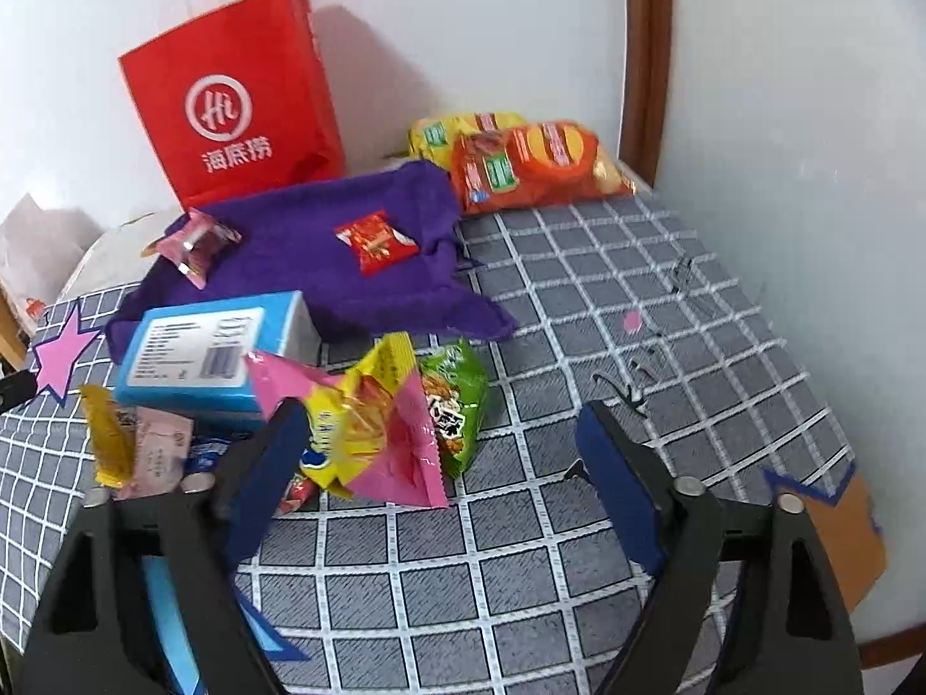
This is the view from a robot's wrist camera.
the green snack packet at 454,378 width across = 3.1cm
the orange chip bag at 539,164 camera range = 39.2cm
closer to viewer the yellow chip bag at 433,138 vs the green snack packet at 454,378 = the green snack packet
